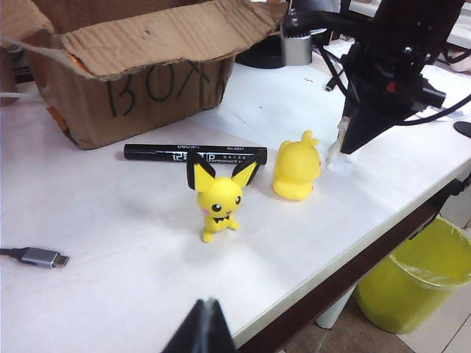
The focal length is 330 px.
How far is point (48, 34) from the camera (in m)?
0.231
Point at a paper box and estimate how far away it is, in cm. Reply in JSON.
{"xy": [123, 68], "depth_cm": 22.1}
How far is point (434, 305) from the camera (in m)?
0.770
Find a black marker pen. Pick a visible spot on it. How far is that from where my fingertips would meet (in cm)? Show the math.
Where the fingertips would meet: pixel (209, 311), depth ≈ 9.5 cm
Black marker pen: pixel (232, 154), depth ≈ 32.6 cm
Ahead = object depth - fingertip depth = 32.6 - 9.5 = 23.1 cm
Right of the fingertips ≈ 0.1 cm
Down from the fingertips ≈ -6.0 cm
Total distance = √(ahead² + right² + down²) = √(23.1² + 0.1² + (-6.0)²) = 23.9 cm
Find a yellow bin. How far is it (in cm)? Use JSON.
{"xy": [429, 266], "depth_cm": 85.4}
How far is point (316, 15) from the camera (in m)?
0.259
